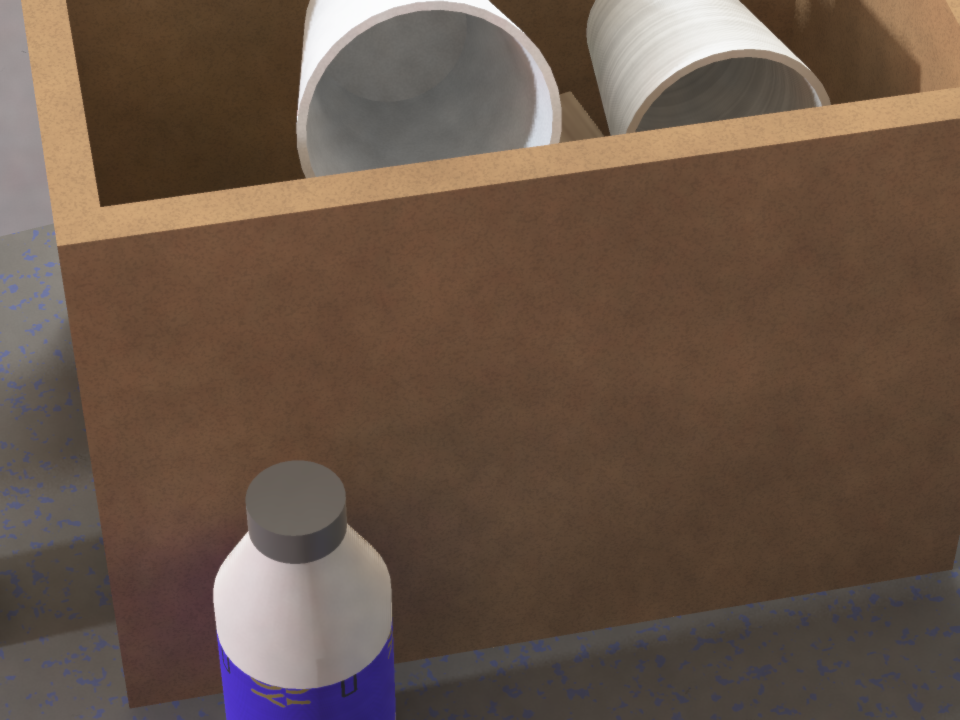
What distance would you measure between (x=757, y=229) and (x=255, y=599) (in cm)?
19.1

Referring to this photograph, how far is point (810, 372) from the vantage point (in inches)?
33.33

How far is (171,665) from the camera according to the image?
884mm

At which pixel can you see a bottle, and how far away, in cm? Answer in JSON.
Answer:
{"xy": [304, 607], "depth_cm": 78.1}

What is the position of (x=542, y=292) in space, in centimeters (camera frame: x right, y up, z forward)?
(1.9, 2.1, 79.3)

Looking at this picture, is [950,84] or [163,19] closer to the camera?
[950,84]

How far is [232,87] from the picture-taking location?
0.95 metres

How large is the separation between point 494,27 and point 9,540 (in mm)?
268

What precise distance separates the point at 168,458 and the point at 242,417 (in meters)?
0.03

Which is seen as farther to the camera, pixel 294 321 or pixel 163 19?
pixel 163 19

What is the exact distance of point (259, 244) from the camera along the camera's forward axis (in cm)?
75.4

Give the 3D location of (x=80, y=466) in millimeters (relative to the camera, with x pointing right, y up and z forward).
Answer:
(-151, -40, 974)

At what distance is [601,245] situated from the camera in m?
0.78

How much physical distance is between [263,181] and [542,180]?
248 millimetres

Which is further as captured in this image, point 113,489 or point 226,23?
point 226,23

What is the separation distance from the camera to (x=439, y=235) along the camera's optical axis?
76.7 centimetres

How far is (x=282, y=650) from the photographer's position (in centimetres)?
78.5

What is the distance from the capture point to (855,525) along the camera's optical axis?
91.0 centimetres
